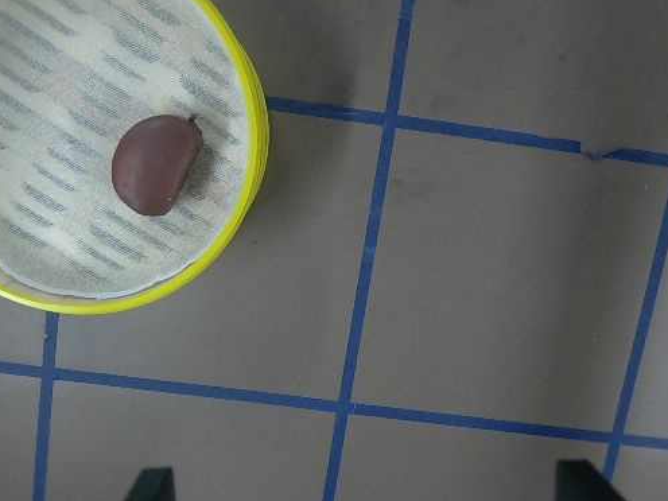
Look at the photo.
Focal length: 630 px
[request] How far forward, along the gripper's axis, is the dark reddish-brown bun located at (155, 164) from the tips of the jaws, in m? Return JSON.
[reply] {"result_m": 0.228}
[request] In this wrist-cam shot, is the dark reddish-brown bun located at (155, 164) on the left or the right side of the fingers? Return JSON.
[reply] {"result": "left"}
